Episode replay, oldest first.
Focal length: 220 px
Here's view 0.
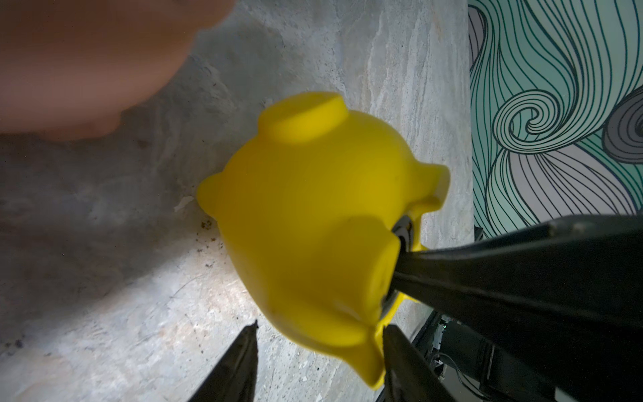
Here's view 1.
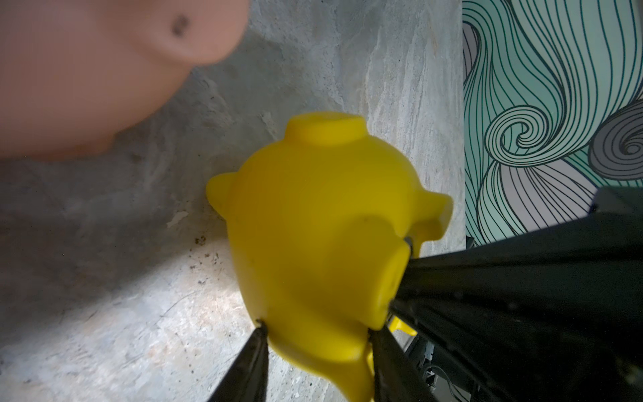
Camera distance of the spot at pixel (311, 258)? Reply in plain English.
In camera coordinates, the spot at pixel (311, 258) has a depth of 3.2 inches.
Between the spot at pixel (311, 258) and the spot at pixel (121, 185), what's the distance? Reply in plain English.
The direct distance between the spot at pixel (311, 258) and the spot at pixel (121, 185) works out to 3.8 inches.
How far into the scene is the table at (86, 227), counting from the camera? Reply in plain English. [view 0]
The distance from the camera to the table at (86, 227) is 4.0 inches.
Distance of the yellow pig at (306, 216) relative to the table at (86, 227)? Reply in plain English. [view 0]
The segment joining the table at (86, 227) and the yellow pig at (306, 216) has a length of 4.0 inches.
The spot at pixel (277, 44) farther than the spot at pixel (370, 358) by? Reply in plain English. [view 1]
From the camera, the spot at pixel (277, 44) is more distant than the spot at pixel (370, 358) by 2.5 inches.
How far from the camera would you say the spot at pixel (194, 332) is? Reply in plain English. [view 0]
The distance between the lens and the spot at pixel (194, 332) is 5.2 inches.
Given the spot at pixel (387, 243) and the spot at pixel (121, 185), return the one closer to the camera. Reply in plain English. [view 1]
Depth-wise, of the spot at pixel (387, 243) and the spot at pixel (121, 185), the nearer is the spot at pixel (387, 243).
